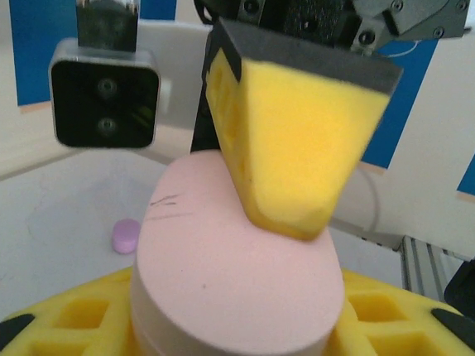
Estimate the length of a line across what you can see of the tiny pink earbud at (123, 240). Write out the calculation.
True span ≈ 5.5 cm
Opposite edges: (121, 253), (128, 219)
Span in pixels = √((128 - 121)² + (253 - 219)²) = 35 px
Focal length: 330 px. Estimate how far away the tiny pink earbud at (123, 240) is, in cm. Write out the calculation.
Distance from the camera = focal length · true span / span in pixels = 330 · 5.5 / 35 = 51.9 cm
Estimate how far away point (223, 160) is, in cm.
8.9
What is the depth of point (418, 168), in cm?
62.5
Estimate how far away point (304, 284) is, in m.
0.062
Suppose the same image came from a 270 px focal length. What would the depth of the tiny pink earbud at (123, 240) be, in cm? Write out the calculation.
Distance from the camera = focal length · true span / span in pixels = 270 · 5.5 / 35 = 42.4 cm
